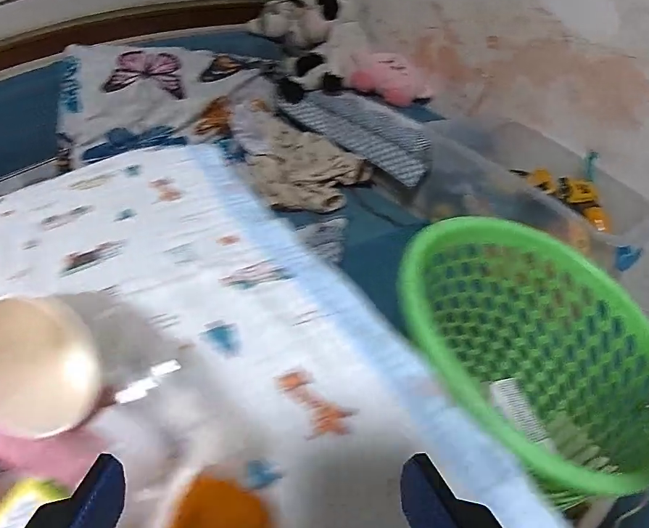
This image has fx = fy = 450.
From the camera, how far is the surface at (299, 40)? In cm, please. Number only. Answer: 122.6
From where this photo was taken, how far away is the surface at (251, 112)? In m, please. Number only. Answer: 1.109
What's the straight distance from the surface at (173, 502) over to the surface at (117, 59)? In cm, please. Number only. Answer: 109.5
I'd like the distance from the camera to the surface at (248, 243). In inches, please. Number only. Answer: 14.0
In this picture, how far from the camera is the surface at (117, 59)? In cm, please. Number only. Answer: 95.8
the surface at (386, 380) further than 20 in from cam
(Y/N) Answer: N.
